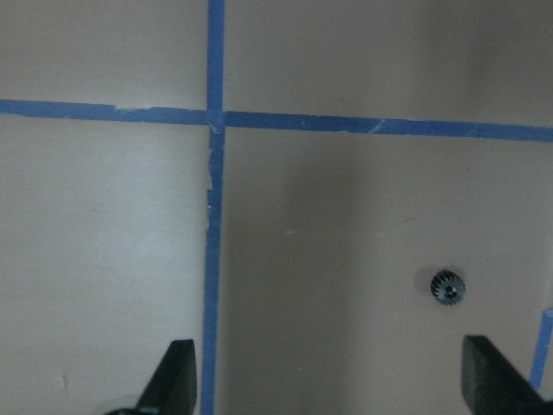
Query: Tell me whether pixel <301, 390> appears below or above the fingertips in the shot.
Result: Below.
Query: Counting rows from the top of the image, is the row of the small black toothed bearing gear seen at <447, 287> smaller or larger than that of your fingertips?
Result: Smaller.
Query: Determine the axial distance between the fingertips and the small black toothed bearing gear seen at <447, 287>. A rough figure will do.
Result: 14 centimeters.
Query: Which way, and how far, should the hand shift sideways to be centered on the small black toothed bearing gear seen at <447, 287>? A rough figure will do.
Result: 9 centimeters right.
